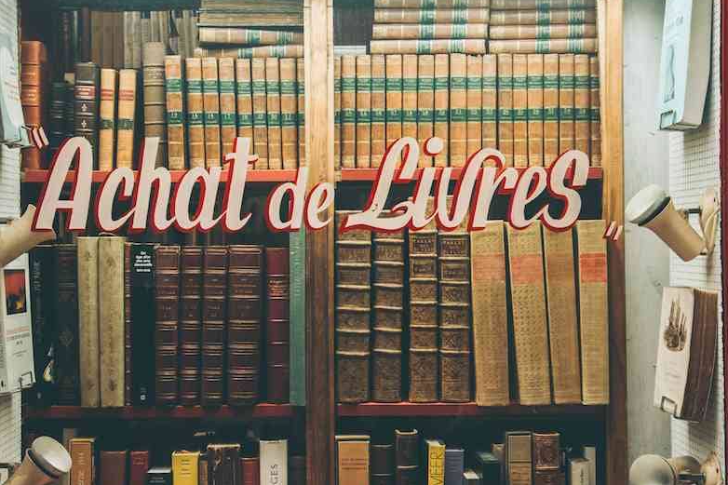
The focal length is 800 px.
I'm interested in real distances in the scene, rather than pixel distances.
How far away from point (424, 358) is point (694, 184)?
614 mm

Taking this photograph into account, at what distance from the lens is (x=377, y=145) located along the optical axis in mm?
1586

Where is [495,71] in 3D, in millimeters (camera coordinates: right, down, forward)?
(261, -340, 1602)

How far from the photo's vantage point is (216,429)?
5.30ft

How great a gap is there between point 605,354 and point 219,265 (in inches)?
31.0

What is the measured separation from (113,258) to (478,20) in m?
0.85

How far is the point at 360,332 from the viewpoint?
63.8 inches

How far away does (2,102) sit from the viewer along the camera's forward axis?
148 centimetres

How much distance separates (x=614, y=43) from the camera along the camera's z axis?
161 centimetres

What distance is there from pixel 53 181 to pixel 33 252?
0.49 ft

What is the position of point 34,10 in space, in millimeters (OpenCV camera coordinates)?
(-633, -446, 1532)

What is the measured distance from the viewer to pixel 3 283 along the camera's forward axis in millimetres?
1491

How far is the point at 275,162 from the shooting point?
1.56 meters

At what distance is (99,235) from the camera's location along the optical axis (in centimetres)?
152

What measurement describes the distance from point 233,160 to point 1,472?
0.73m

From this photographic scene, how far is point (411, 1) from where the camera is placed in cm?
160

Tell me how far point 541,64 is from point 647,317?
0.54 m

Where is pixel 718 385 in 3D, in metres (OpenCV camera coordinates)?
(0.64, 0.26, 1.48)
